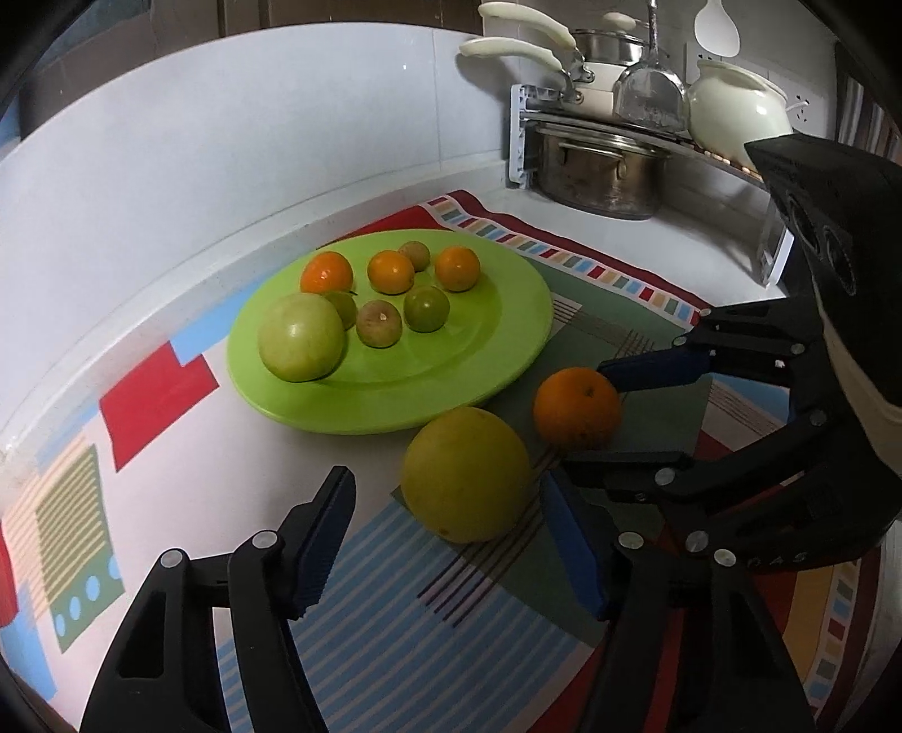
(1) Is the steel pot seen at [606, 174] or the big yellow-green fruit seen at [465, 472] the larger object in real life?
Solution: The steel pot
(2) Taking the big yellow-green fruit seen at [465, 472] as the reference point, is the steel pot seen at [606, 174] to the right or to the left in the picture?
Solution: Right
(3) in terms of distance from the camera, is the big yellow-green fruit seen at [465, 472] farther or closer than the steel pot seen at [606, 174]?
Solution: Closer
(4) In the camera image, is the steel pot seen at [606, 174] up or down from the big yellow-green fruit seen at [465, 472]?
Solution: Up
